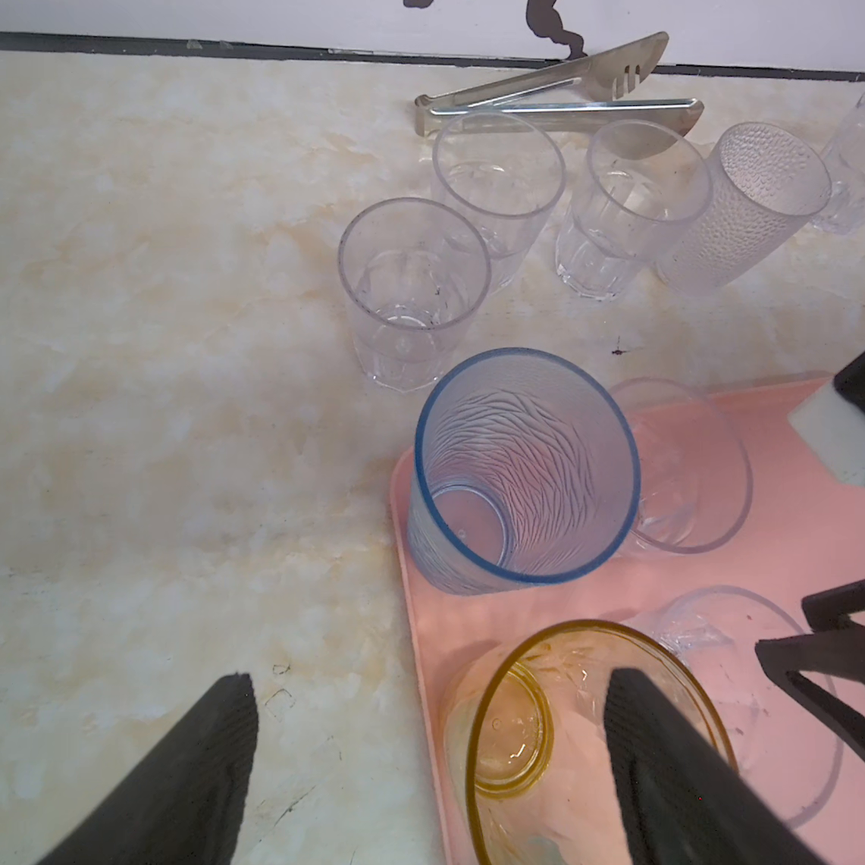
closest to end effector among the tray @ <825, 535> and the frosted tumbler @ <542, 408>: the frosted tumbler
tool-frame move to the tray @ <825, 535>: right by 268 mm, down by 132 mm, forward by 204 mm
